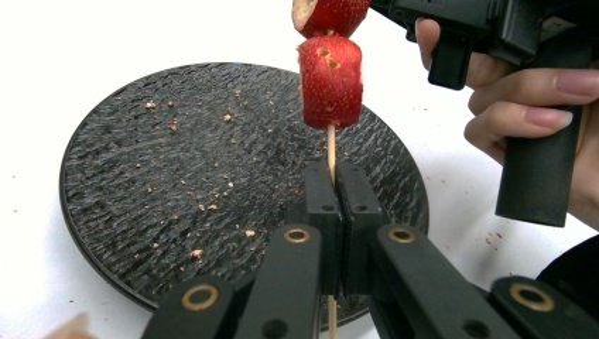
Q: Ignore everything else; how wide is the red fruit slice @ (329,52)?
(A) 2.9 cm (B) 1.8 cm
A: B
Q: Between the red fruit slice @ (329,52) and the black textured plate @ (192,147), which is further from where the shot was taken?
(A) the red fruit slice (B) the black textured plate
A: B
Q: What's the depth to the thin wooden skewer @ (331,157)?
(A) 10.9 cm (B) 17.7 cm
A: A
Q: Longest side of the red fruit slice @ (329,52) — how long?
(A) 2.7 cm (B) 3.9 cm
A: A
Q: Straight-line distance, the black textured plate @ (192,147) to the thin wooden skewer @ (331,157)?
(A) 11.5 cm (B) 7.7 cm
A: A
